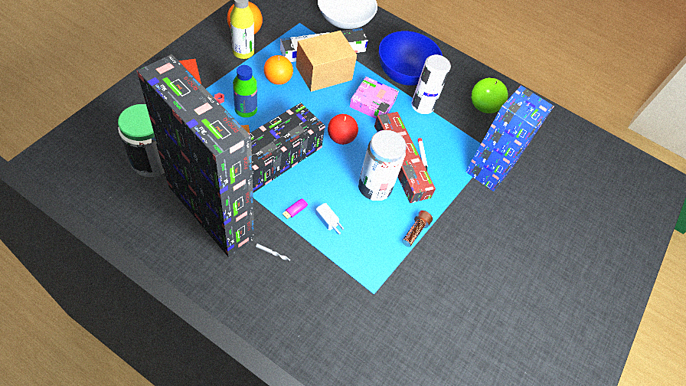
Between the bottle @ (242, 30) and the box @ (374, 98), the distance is 318 mm.
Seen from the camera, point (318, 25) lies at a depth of 1315 mm.
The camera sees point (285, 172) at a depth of 1072 mm.
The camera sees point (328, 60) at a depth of 1143 mm.
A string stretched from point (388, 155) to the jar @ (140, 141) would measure 433 mm.
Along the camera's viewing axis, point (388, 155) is 943 mm out.
